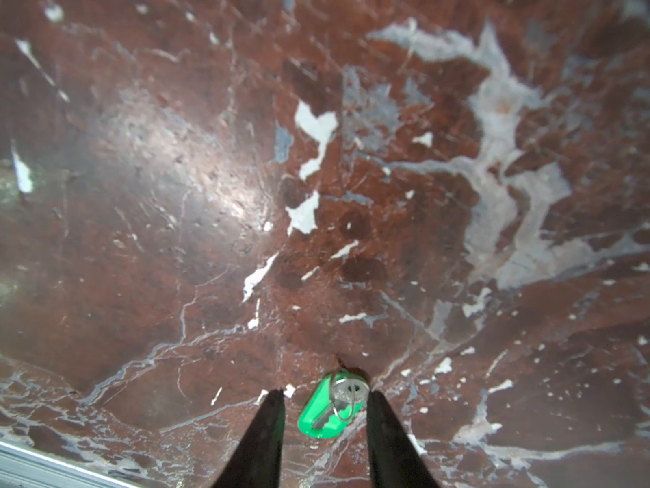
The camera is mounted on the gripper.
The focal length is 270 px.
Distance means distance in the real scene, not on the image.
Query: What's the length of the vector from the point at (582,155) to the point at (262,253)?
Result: 3.6 inches
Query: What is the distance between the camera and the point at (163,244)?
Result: 3.5 inches
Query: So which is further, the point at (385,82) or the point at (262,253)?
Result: the point at (262,253)
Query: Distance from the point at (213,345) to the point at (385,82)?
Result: 4.2 inches
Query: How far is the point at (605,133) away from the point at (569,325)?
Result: 2.5 inches
